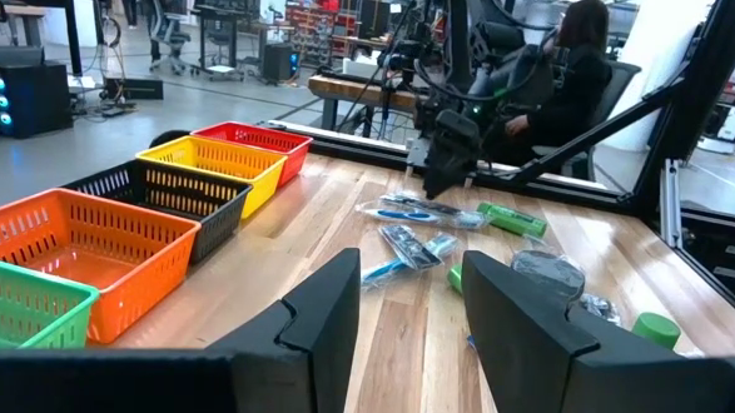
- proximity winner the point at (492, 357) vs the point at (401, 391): The point at (492, 357)
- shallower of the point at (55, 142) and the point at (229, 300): The point at (229, 300)
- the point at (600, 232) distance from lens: 636 millimeters
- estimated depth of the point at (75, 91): 3724 millimeters
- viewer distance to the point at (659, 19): 3069 millimeters
